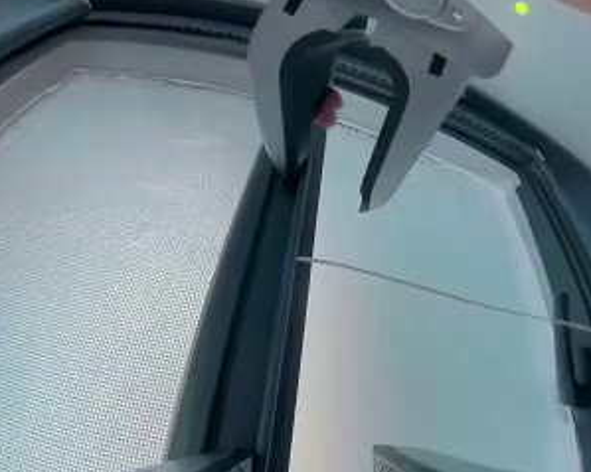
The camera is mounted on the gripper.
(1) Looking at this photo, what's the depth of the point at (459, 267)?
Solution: The depth of the point at (459, 267) is 31.4 cm.
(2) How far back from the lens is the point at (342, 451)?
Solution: Seen from the camera, the point at (342, 451) lies at a depth of 16.2 cm.
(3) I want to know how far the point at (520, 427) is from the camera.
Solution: The estimated depth of the point at (520, 427) from the camera is 19.6 cm.
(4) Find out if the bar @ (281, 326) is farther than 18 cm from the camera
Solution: Nope
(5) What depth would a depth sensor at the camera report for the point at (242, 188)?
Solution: From where the picture was taken, the point at (242, 188) is about 30.9 cm away.
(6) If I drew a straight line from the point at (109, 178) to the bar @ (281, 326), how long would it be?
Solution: The straight-line distance between the point at (109, 178) and the bar @ (281, 326) is 25.9 cm.
